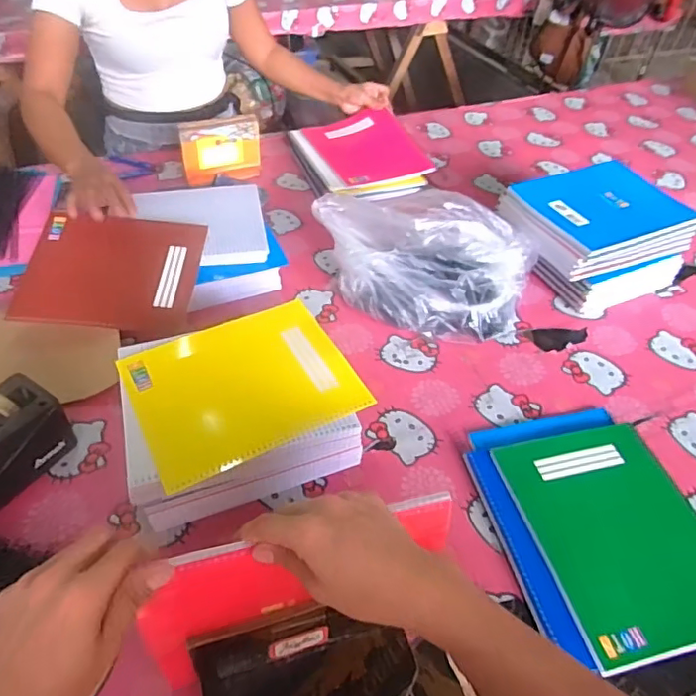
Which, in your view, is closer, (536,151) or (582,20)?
(536,151)

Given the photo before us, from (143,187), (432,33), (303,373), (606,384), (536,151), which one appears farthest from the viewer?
(432,33)

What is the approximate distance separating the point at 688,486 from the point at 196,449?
24.06 inches

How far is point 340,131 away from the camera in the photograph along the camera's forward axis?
4.088ft

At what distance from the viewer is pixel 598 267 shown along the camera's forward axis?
890mm

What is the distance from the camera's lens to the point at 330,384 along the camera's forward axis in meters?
0.675

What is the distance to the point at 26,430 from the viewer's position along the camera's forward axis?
2.075 ft

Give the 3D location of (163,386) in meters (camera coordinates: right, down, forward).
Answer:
(-0.217, 0.044, 0.662)

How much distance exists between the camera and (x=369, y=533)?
1.268 ft

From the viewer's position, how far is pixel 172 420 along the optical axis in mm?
634

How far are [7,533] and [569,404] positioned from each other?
0.718 metres

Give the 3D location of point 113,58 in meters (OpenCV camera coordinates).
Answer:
(-0.464, -0.572, 1.076)

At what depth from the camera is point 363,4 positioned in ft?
7.119

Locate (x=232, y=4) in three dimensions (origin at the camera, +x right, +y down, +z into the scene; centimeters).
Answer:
(-24.5, -72.9, 115.3)

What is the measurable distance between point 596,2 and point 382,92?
145.6 cm

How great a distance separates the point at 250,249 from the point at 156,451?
1.254 ft

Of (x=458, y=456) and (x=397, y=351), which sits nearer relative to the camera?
(x=458, y=456)

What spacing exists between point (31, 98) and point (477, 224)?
774 millimetres

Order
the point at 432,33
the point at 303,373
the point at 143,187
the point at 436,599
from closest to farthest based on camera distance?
the point at 436,599 < the point at 303,373 < the point at 143,187 < the point at 432,33

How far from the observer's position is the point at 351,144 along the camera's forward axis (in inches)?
48.13

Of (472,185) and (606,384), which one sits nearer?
(606,384)

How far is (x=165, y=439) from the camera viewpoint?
0.614 metres

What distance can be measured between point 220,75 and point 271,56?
0.487 feet
